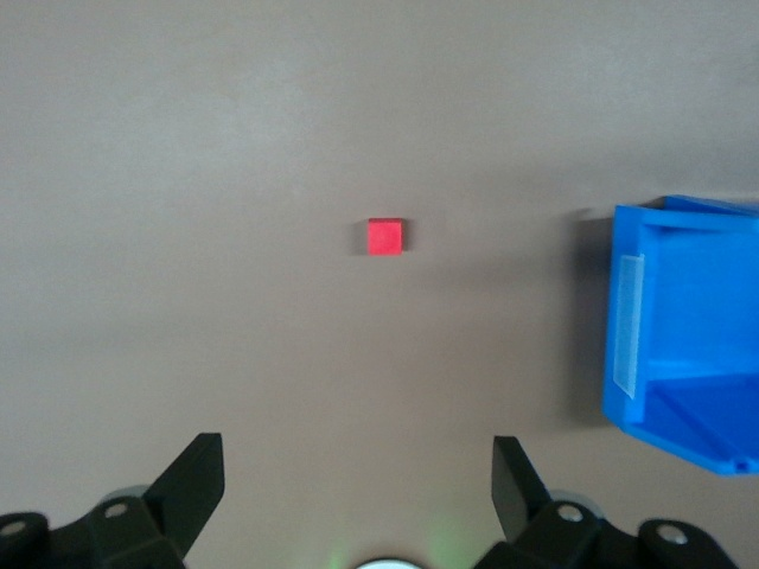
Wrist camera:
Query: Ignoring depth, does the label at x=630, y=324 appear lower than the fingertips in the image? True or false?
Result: False
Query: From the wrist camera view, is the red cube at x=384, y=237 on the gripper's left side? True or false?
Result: False
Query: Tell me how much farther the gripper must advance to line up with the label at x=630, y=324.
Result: 30.4 cm
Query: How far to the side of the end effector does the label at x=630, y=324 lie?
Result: 26.2 cm right
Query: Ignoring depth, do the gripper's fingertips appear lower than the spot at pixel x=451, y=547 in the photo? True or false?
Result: False
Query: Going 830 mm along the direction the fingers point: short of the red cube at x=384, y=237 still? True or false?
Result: False
